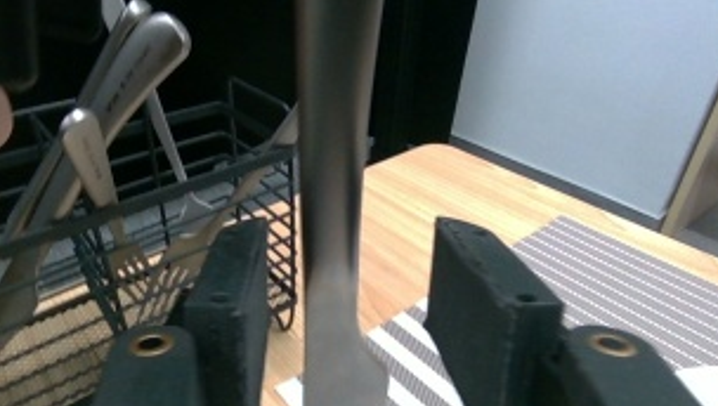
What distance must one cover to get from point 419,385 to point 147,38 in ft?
0.759

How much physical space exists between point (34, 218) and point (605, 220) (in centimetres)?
42.9

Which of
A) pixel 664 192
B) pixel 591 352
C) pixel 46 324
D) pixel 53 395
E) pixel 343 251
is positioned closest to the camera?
pixel 591 352

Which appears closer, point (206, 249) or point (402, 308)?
point (206, 249)

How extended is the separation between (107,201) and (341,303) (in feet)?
0.443

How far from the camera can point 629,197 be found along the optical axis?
4.903 feet

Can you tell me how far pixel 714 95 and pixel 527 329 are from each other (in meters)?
1.473

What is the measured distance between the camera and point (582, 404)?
0.206ft

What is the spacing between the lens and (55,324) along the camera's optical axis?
31.4 centimetres

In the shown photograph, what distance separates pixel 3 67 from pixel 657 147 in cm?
156.5

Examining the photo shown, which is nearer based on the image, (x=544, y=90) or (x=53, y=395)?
(x=53, y=395)

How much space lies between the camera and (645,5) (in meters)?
1.310

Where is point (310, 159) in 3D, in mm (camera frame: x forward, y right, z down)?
(91, -9, -8)

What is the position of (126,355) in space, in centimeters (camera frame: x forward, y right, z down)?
(6.4, -3.1, 2.0)

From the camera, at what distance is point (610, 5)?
1362mm

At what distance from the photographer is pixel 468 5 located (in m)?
1.364

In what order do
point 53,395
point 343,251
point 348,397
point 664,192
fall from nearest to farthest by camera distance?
1. point 343,251
2. point 348,397
3. point 53,395
4. point 664,192

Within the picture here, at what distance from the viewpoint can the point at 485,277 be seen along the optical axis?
82 millimetres

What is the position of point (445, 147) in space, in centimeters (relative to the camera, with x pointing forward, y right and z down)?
(57.2, 9.2, -6.0)

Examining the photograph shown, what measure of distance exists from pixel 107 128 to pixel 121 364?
130 millimetres

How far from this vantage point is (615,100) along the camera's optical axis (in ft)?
4.689

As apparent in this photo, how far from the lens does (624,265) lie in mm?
403

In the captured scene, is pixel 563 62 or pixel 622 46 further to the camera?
pixel 563 62
